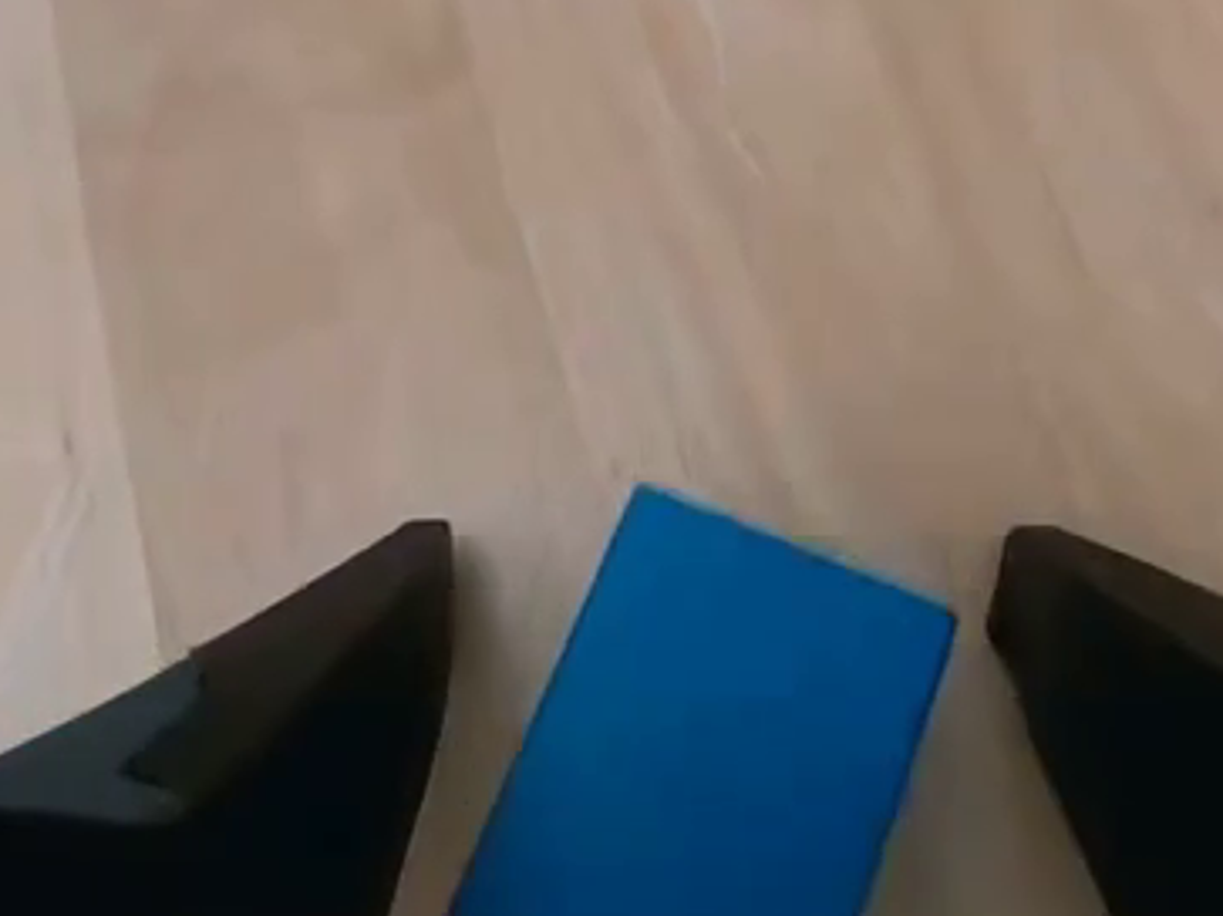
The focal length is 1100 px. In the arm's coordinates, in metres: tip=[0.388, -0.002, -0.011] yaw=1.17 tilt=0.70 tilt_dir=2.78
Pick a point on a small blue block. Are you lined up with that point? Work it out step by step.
Small blue block: at (685, 830)
Spot straight below the gripper: (740, 588)
Error right in the picture ~ -0.006 m
Error up in the picture ~ -0.022 m
Picture right, in the arm's axes = (cos(yaw), sin(yaw)) = (cos(1.17), sin(1.17)) = (0.390, 0.921)
Picture up, in the arm's axes = (-sin(yaw), cos(yaw)) = (-0.921, 0.390)
Move = error right * picture right + error up * picture up = -0.006 * (0.390, 0.921) + (-0.022) * (-0.921, 0.390) = (0.018, -0.014) m
Target = tip + move = (0.388, -0.002) + (0.018, -0.014) = (0.406, -0.016) m
Length of the move = sqrt(0.018**2 + (-0.014)**2) = 0.023 m
Lined up (within 0.02 m)? 0.023 >= 0.02, so no
